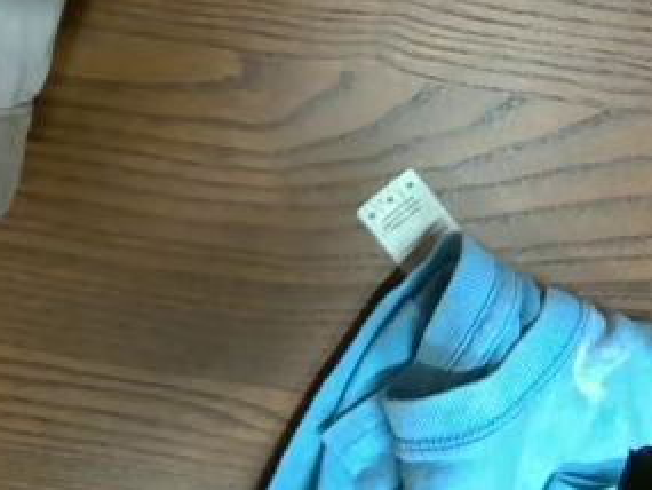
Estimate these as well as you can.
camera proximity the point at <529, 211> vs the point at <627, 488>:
the point at <627, 488>
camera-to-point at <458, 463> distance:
24.6 cm
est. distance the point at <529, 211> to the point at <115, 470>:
18.6 cm
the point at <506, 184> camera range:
27.5 cm
